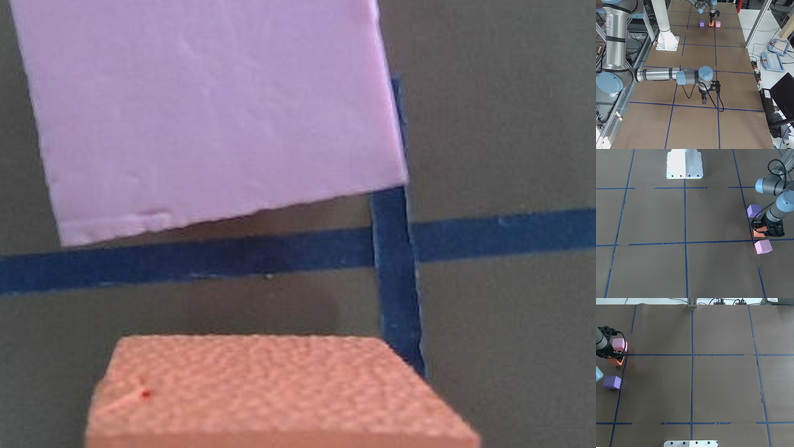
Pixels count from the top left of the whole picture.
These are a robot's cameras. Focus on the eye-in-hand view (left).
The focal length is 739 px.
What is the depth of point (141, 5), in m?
0.124
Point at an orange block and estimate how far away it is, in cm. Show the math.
Position in the image: (276, 436)
Endpoints: (86, 433), (475, 433)
Apparent size = 475 - 86 = 389 px
Actual size ≈ 5.8 cm
Distance from the camera = focal length · actual size / apparent size = 739 · 5.8 / 389 = 11.0 cm
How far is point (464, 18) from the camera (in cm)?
17.8
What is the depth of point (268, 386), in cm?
12.5
